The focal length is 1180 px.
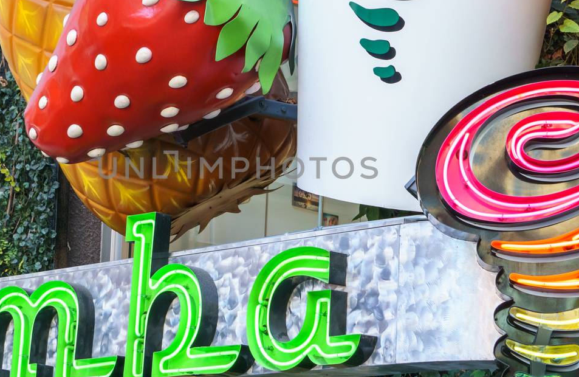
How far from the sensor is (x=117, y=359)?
4512 mm

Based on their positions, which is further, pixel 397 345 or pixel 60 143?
pixel 60 143

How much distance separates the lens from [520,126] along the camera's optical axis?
133 inches

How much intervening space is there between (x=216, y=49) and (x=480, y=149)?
1232 mm

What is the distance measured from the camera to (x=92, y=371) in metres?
4.61

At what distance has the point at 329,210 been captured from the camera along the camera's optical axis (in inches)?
230

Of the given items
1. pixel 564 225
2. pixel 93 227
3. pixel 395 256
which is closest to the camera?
pixel 564 225

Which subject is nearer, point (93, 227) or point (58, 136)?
point (58, 136)

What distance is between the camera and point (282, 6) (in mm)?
4549

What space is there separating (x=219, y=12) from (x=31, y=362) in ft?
5.59

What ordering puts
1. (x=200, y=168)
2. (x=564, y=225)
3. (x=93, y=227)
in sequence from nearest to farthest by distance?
(x=564, y=225), (x=200, y=168), (x=93, y=227)

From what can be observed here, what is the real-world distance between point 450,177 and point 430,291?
0.50 metres

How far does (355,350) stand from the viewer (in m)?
3.85

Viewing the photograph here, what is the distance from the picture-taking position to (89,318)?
4.77m

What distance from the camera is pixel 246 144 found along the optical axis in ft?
16.8

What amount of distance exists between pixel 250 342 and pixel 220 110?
3.49ft

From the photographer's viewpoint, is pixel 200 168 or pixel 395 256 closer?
pixel 395 256

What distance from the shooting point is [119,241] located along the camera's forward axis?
711 centimetres

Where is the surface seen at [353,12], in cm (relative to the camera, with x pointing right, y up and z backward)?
(23, 63, -423)

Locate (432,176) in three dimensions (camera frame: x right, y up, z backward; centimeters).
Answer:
(42, 4, -348)

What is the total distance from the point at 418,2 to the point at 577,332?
128 cm

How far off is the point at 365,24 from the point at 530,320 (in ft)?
4.12

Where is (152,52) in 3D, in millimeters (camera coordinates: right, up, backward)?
(-496, 493, -4258)
